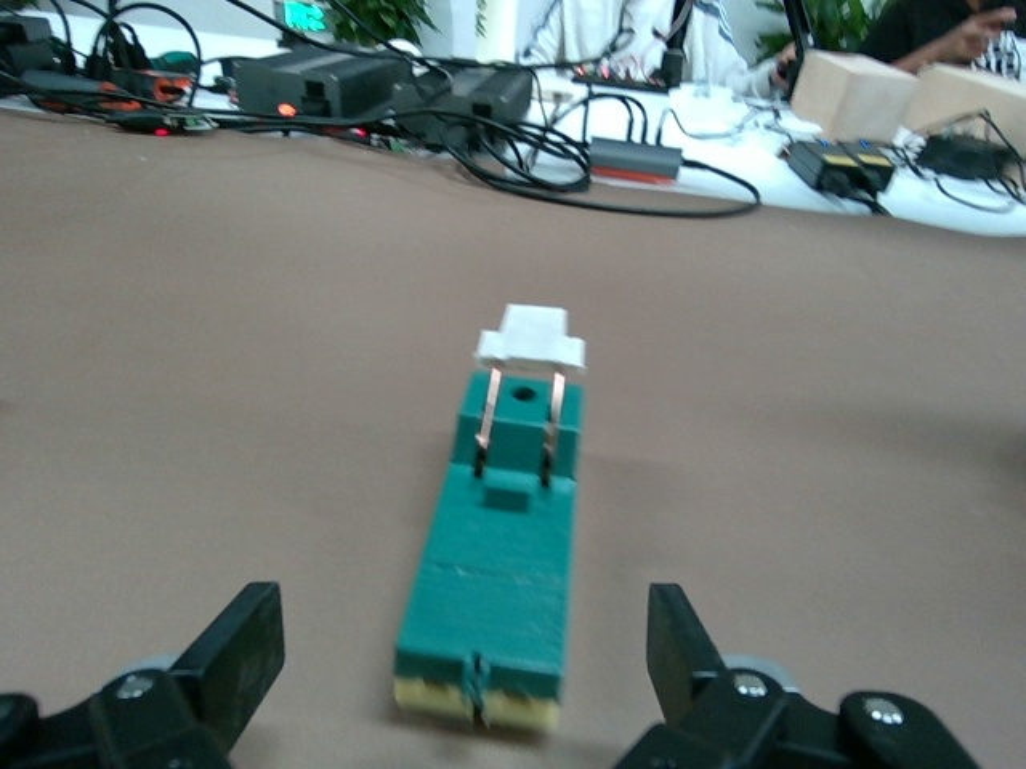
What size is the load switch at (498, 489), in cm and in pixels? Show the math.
True span: about 14.0 cm
Endpoints: (472, 721), (520, 307)
Span in the image = sqrt((520 - 472)^2 + (721 - 307)^2) = 417 px
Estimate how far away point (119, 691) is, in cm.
10.1
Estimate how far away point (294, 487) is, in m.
0.23
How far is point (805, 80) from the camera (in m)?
1.02
